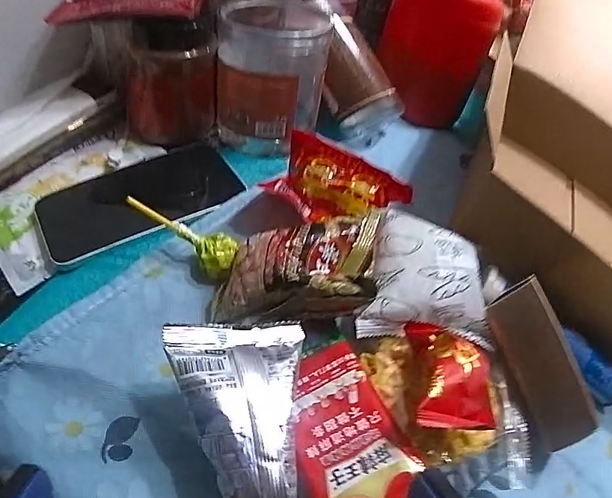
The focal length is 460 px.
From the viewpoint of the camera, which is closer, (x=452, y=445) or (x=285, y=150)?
(x=452, y=445)

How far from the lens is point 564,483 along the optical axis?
0.253 metres

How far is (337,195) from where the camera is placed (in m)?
0.314

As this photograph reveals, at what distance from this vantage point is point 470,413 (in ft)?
0.683

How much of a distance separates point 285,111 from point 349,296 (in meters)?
0.162

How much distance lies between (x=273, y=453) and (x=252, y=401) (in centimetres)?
2.5

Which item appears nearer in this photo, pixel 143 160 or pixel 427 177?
pixel 143 160

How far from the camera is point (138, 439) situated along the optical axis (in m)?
0.211

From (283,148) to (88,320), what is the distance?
19.8cm

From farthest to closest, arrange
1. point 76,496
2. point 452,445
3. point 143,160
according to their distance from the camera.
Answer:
point 143,160 > point 452,445 > point 76,496

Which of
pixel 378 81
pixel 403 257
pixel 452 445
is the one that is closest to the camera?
pixel 452 445

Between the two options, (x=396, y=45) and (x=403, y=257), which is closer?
(x=403, y=257)

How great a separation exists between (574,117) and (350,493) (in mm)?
429

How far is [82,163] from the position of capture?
324 mm

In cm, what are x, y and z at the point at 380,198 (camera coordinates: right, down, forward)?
(5.2, -3.6, 31.9)

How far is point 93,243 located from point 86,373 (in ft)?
0.300

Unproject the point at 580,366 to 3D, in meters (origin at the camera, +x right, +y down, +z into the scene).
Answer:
(0.203, 0.072, 0.284)

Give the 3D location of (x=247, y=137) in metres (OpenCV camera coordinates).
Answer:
(-0.043, -0.088, 0.350)

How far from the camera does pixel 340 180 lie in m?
0.319

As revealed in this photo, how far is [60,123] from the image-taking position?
0.312 m

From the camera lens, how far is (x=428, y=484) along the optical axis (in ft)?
0.314

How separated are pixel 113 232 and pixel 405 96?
295mm

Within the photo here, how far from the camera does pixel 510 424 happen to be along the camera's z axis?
0.244 meters
